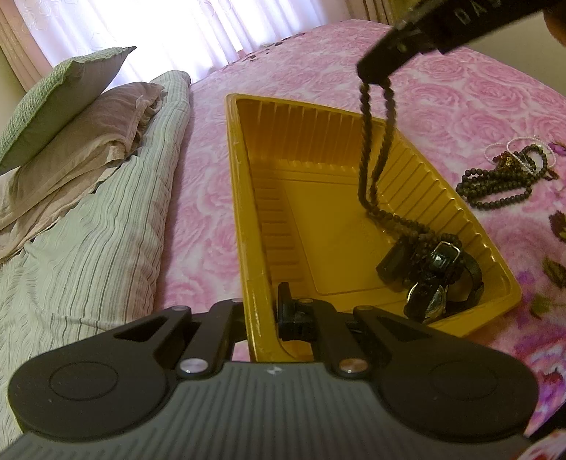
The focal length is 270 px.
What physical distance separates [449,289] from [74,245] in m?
0.45

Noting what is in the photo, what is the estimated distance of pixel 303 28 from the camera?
1.50m

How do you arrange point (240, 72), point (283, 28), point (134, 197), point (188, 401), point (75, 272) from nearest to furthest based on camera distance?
point (188, 401) < point (75, 272) < point (134, 197) < point (240, 72) < point (283, 28)

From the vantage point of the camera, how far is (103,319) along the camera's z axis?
0.23 m

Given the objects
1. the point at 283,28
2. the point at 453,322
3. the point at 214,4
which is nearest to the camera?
the point at 453,322

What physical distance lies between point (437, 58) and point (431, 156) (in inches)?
15.89

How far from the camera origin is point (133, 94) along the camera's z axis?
1.999ft

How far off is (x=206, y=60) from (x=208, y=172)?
1.53 m

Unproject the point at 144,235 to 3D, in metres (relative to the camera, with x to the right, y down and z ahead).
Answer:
(-0.191, 0.009, 0.342)

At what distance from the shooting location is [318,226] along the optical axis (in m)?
0.24

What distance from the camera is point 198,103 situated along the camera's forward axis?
34.70 inches

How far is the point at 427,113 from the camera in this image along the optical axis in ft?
1.24

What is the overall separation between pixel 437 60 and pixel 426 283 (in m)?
0.60

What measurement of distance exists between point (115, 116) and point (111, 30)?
4.940 ft

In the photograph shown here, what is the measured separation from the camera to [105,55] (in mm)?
463

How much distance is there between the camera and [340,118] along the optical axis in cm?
29.5

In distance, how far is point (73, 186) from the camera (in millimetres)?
481

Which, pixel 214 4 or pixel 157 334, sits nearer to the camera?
pixel 157 334

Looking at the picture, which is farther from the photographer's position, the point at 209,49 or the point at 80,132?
the point at 209,49

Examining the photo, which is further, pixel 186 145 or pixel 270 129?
pixel 186 145

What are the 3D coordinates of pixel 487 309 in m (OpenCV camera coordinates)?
(0.142, 0.056, 0.143)

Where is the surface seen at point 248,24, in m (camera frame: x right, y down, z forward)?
(-0.216, -1.355, 1.406)

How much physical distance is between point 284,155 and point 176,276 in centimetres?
21.3
